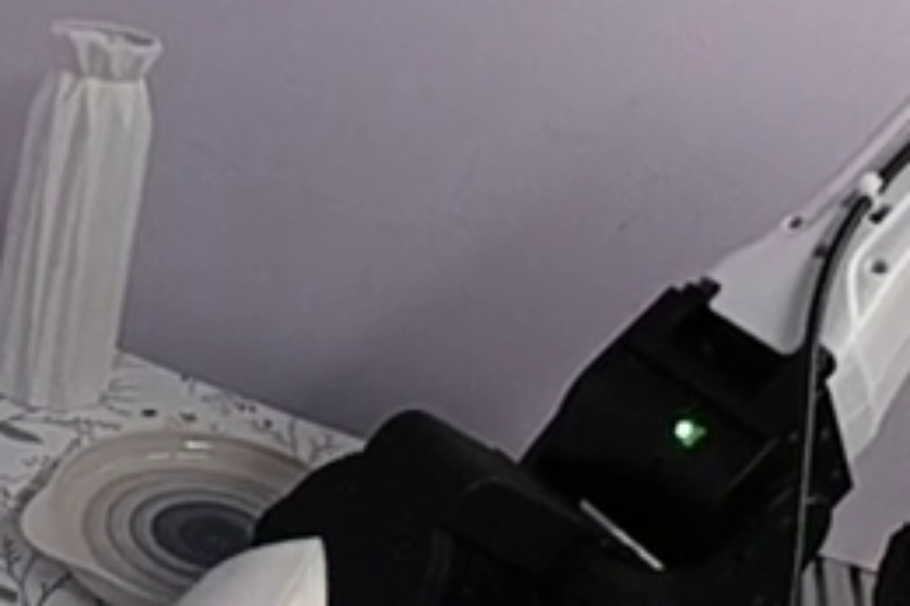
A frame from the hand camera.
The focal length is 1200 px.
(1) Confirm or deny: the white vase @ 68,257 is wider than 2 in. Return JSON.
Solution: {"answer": true}
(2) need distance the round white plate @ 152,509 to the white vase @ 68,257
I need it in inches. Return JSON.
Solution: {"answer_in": 6.5}
